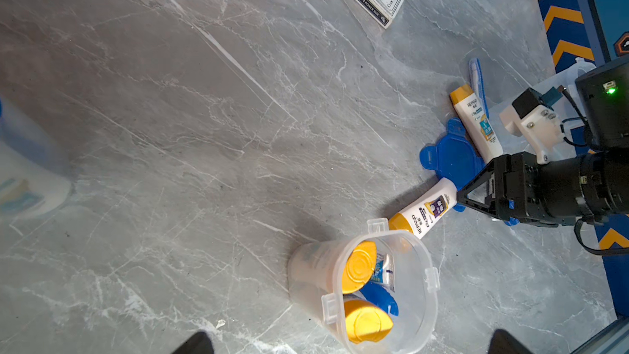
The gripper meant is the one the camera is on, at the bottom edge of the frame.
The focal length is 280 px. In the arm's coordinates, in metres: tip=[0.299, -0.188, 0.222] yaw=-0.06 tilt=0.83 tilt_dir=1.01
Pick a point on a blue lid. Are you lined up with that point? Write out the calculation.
Blue lid: pixel (451, 155)
Spot straight below the gripper: (251, 289)
Offset right in the image ≈ 0.270 m
Offset up in the image ≈ 0.165 m
Image right, in the arm's axes = (cos(yaw), sin(yaw)) = (cos(-0.06), sin(-0.06)) = (0.998, -0.060)
Image up, in the arm's axes = (-sin(yaw), cos(yaw)) = (0.060, 0.998)
Move = offset right × image right + offset up × image up = 0.270 × (0.998, -0.060) + 0.165 × (0.060, 0.998) = (0.279, 0.148) m
Target = tip + move = (0.299, -0.188) + (0.279, 0.148) = (0.578, -0.040) m
Length of the move = √(0.279² + 0.148²) = 0.316 m
Lined up (within 0.02 m)? 0.316 ≥ 0.02, so no
